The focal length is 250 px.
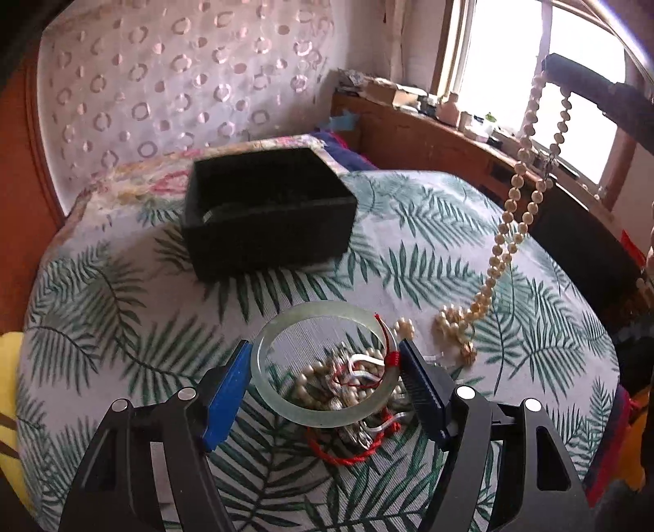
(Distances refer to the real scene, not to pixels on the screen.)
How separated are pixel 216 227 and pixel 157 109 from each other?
1.945 metres

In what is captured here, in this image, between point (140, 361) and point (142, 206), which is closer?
point (140, 361)

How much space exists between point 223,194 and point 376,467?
27.6cm

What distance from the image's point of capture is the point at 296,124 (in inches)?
72.57

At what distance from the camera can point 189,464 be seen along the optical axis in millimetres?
42

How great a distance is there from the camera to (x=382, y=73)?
1.557 meters

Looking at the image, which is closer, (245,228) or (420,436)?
(420,436)

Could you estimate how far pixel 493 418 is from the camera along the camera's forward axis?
0.060 metres

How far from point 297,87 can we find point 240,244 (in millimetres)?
2097

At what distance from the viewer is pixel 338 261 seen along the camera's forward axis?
0.703 ft

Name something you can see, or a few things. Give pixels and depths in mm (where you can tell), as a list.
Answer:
- leaf-print bedspread [123, 327]: 141 mm
- black open box [262, 233]: 166 mm
- red cord [348, 456]
- pale green jade bangle [286, 403]

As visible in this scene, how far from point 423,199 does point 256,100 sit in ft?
6.257

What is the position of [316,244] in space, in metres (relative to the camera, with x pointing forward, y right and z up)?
(0.195, -0.008, 0.026)

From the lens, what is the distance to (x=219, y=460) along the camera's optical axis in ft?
0.329

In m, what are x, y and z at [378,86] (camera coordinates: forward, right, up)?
(1.398, 0.373, 1.378)

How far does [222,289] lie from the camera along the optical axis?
180mm

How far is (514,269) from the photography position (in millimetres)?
242

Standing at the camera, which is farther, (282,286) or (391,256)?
(391,256)
